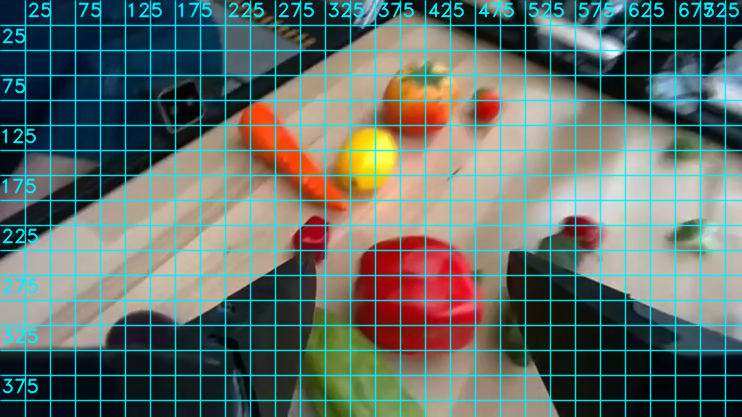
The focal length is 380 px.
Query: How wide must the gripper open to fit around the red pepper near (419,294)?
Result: around 8.3 cm
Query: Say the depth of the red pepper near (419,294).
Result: around 23.7 cm
